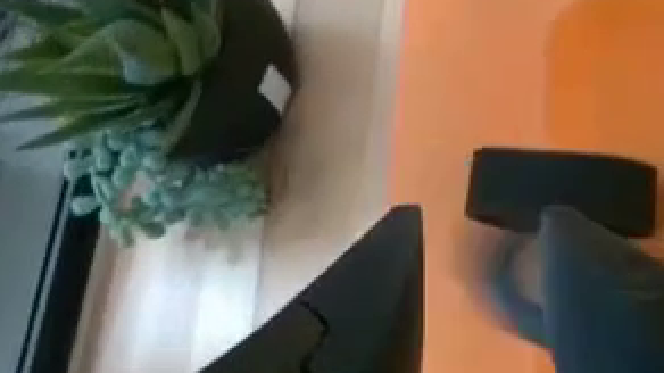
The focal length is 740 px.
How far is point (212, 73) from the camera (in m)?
0.279
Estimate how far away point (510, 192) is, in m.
0.206
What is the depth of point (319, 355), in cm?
6.3
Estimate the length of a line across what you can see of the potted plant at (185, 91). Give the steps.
True size ≈ 10.9 cm
Edge pixels: (9, 52), (282, 113)
Size in the image = √((282 - 9)² + (113 - 52)²) = 280 px
